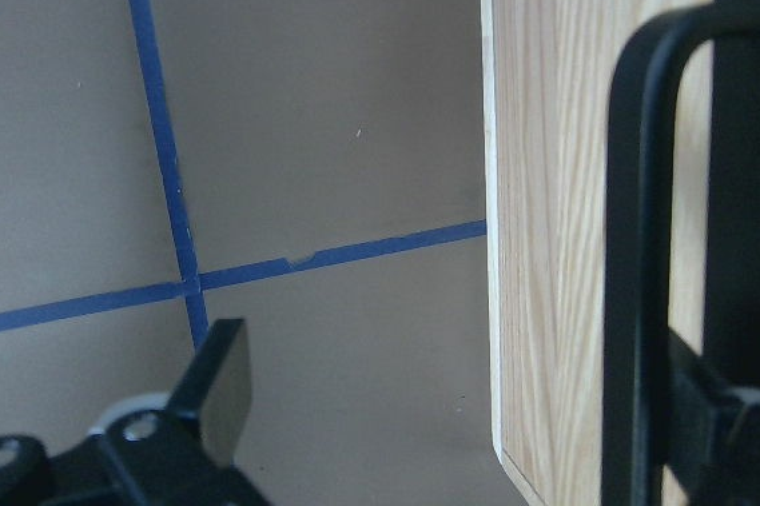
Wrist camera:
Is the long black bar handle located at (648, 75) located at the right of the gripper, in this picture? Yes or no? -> Yes
